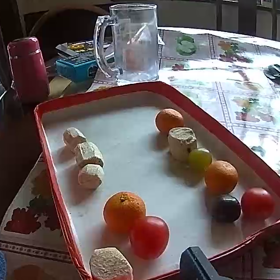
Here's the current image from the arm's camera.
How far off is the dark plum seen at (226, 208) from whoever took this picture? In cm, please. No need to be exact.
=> 22 centimeters
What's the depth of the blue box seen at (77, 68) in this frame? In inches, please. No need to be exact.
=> 20 inches
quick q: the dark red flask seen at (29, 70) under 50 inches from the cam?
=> Yes
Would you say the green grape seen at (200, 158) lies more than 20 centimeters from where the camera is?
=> Yes
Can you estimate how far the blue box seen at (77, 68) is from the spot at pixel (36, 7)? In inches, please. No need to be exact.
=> 61 inches
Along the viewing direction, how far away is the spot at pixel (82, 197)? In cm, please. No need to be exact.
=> 26 centimeters
